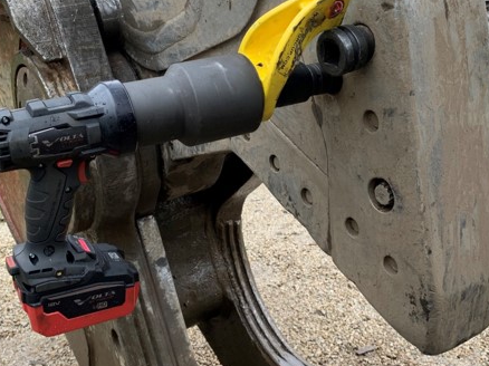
What's the range from the camera to the drill handle? Give it in centimetres. Return JSON.
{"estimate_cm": 108.2}
Nearer to camera: the red and black battery pack, or the cordless drill? Return JSON.
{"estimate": "cordless drill"}
From this vantage point, how far off is pixel (291,121)? Give it in centimetres. Return JSON.
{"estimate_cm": 116.8}
Check whether the distance from the camera to pixel (54,185) exceeds 56 centimeters. Return JSON.
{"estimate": true}
Please tell me the depth of pixel (411,47) as seen from the camera. Give it in centimetres. Return JSON.
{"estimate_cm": 99.8}
If I'm looking through this camera, how far away is pixel (218,80)? Give it in centimetres. Return JSON.
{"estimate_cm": 101.2}
Report the point-to-point distance between the red and black battery pack seen at (76,287) and the drill handle seen at (51,200). Give it in centimetres. Return JSON.
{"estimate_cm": 13.1}
